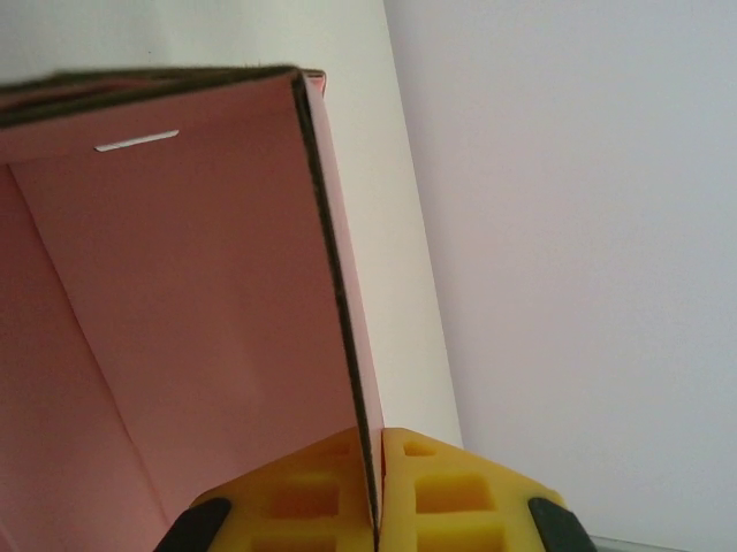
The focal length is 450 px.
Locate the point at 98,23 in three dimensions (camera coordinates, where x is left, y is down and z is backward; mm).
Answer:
(90, -84, -148)

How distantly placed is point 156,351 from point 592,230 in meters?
0.410

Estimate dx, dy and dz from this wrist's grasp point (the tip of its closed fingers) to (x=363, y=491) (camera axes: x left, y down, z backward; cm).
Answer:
(0.2, -0.4, 2.8)

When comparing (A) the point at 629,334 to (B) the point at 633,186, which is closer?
(B) the point at 633,186

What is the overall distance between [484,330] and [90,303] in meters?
0.451

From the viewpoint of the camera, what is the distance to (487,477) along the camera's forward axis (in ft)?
0.228

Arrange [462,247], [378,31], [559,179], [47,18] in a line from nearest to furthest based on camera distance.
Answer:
1. [47,18]
2. [378,31]
3. [559,179]
4. [462,247]

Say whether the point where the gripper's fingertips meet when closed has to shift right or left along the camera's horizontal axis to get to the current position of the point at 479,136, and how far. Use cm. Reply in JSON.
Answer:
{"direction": "right", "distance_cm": 10.5}

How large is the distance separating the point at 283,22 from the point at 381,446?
245mm

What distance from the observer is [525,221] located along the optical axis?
451 mm

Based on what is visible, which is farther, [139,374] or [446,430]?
[446,430]

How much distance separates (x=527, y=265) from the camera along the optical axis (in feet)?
1.539

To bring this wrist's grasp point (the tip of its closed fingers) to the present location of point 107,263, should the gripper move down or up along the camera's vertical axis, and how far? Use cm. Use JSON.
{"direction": "up", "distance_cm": 3.9}

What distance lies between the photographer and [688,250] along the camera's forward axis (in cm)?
40.3

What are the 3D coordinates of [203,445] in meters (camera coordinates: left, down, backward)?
(0.054, 0.055, -0.144)

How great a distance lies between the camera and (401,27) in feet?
1.383

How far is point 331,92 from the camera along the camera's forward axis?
0.964ft

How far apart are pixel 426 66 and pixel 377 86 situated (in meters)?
0.092

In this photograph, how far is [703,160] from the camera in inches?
14.59

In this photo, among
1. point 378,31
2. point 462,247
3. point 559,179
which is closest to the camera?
point 378,31

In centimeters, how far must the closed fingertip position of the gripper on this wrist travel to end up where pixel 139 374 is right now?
8.3

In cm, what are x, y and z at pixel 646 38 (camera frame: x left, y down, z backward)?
(-21.9, -18.9, -35.3)

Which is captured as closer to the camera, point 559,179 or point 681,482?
point 559,179

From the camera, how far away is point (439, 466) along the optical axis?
73 millimetres

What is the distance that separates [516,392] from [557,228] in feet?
0.696

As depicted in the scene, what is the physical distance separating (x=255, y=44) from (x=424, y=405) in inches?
13.36

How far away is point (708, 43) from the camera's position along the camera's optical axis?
339 mm
